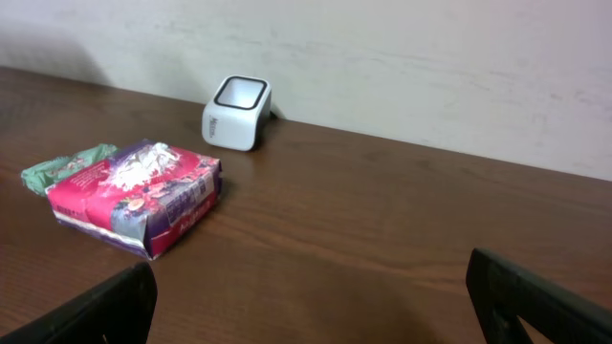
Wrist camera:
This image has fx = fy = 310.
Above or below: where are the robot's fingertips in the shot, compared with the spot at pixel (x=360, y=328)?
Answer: The robot's fingertips appear above the spot at pixel (x=360, y=328) in the shot.
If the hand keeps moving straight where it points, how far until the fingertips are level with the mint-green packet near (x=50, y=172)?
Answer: Still 9.3 in.
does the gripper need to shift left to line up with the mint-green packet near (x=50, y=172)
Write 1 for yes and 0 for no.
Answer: 1
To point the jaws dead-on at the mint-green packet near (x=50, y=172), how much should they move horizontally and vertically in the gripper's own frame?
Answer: Shift 11.2 in to the left and 2.9 in down.
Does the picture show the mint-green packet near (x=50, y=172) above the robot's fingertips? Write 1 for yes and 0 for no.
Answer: 1.
